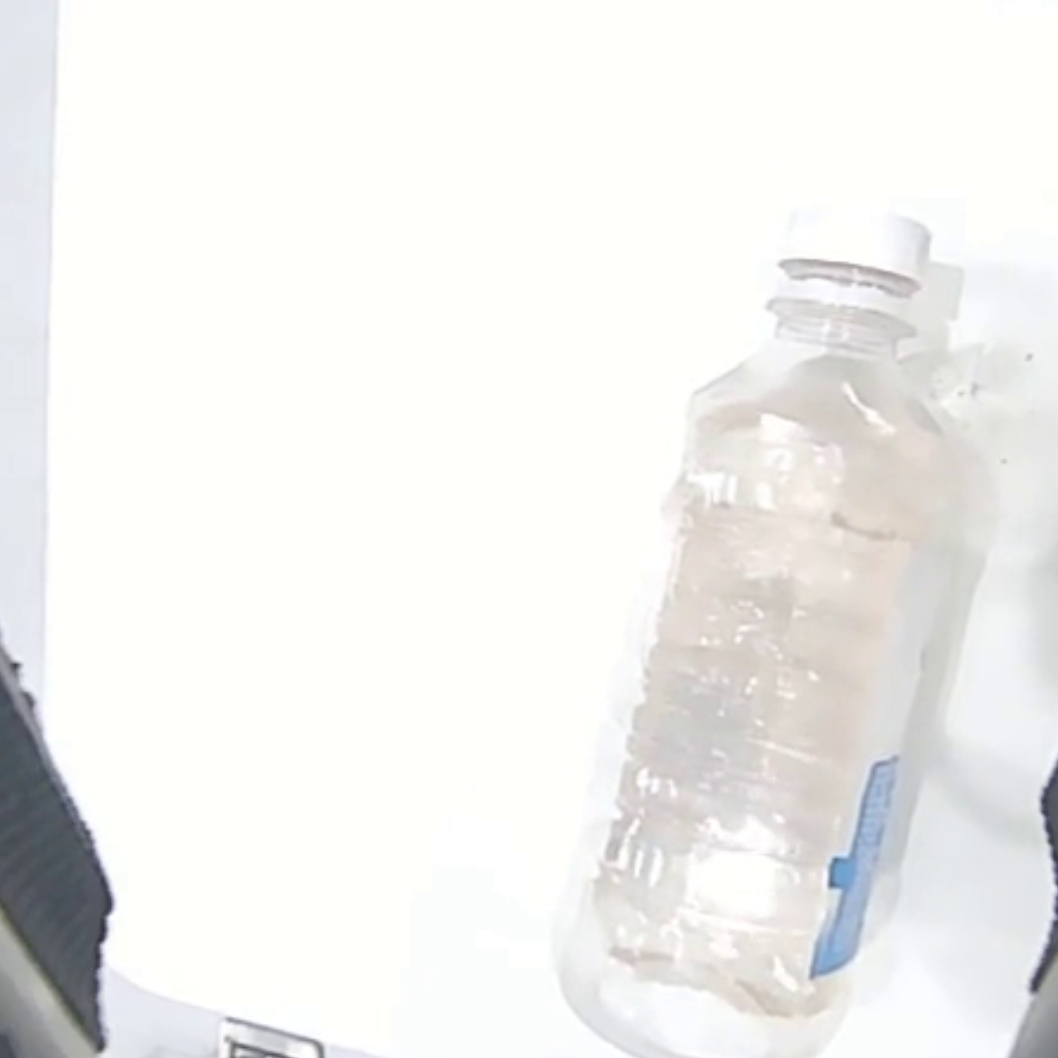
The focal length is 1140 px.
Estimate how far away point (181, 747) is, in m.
0.347
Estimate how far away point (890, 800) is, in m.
0.246
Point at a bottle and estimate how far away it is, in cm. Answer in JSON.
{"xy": [747, 849], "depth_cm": 28.4}
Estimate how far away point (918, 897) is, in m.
0.272
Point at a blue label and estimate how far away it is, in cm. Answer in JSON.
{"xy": [854, 866], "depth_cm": 23.7}
